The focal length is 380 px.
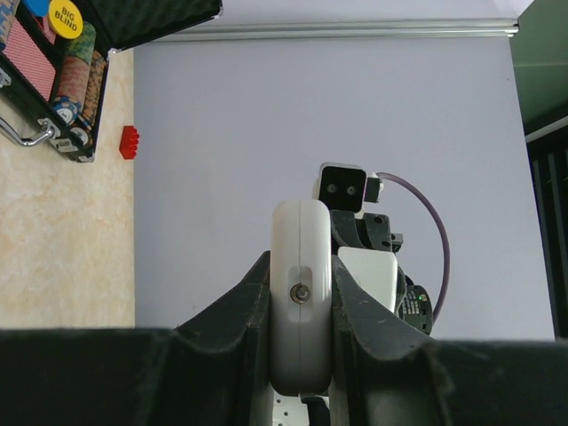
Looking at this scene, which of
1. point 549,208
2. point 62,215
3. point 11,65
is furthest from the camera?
point 549,208

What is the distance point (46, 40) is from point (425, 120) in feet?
2.543

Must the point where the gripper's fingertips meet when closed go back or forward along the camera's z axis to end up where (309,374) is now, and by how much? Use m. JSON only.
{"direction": "back", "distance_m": 0.054}

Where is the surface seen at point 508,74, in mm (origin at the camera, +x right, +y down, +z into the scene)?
(568, -352, 940)

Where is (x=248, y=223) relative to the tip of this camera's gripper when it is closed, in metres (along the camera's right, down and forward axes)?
(-0.087, 0.004, 0.731)

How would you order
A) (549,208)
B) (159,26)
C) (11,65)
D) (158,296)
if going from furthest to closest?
(549,208)
(158,296)
(159,26)
(11,65)

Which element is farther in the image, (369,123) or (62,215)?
(369,123)

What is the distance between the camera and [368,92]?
3.047 feet

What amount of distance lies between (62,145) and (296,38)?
0.637m

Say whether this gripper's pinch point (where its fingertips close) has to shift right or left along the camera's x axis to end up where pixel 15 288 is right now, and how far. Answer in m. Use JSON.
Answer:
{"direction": "left", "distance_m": 0.317}

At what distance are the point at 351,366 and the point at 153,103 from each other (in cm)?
94.8

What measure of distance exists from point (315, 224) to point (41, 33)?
552 mm

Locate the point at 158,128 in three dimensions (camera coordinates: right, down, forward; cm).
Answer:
(-29.4, -19.9, 91.0)

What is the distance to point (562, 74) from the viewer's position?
6.168 feet

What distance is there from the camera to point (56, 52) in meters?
0.523

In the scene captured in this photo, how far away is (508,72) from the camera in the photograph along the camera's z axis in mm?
941

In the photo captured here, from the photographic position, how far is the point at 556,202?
2391 millimetres

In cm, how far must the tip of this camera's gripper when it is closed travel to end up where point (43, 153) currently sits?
50.1

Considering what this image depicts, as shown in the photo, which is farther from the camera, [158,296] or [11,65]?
[158,296]

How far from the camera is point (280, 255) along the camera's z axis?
0.344 ft

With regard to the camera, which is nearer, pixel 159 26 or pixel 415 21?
pixel 159 26

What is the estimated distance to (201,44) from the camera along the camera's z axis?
0.944 m

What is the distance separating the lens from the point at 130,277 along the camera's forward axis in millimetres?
792

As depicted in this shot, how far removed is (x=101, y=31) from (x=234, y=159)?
37.2cm

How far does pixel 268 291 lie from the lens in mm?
108

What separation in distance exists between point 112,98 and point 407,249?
702 mm

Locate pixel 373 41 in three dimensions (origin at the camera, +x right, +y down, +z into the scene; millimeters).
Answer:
(224, -430, 948)
